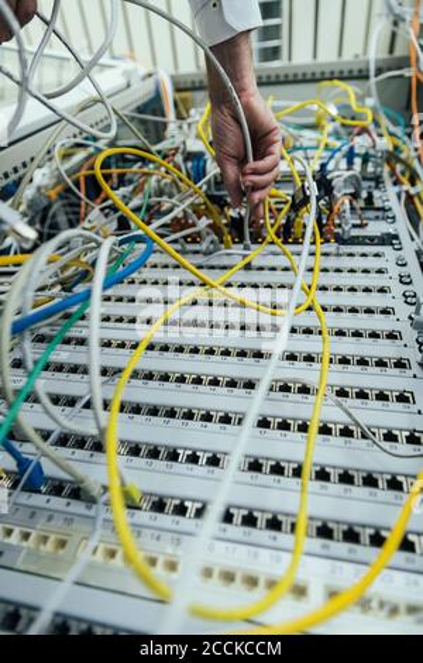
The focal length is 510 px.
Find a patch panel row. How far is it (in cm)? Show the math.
Position in the image: (236, 384)
Endpoints: (13, 364), (413, 398)
Size in the image = √((413 − 13)² + (398 − 364)²) = 401 px
Real size ≈ 43.0 cm
Depth = focal length × real size / size in the image = 510 × 43.0 / 401 = 54.7 cm
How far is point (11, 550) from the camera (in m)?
0.442
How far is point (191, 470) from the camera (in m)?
0.480
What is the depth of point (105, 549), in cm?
43.7
